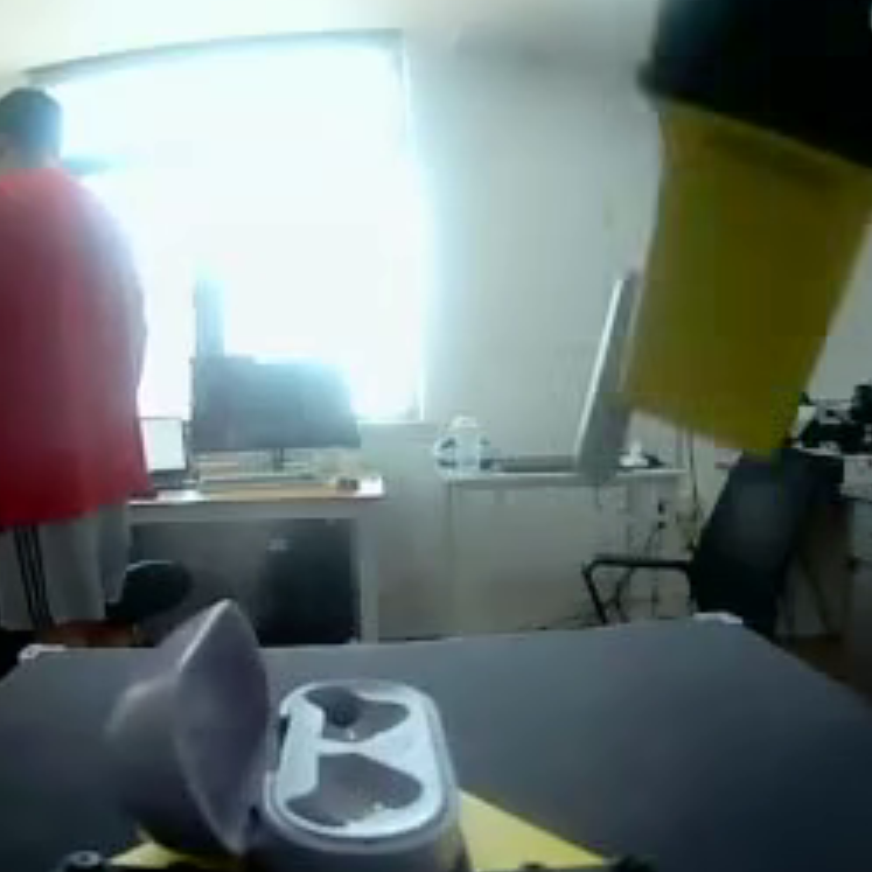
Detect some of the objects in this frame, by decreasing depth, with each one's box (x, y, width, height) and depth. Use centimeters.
- computer monitor: [140, 417, 49, 66]; 249.6 cm
- computer monitor: [189, 354, 172, 101]; 243.8 cm
- black office chair: [581, 448, 259, 189]; 138.4 cm

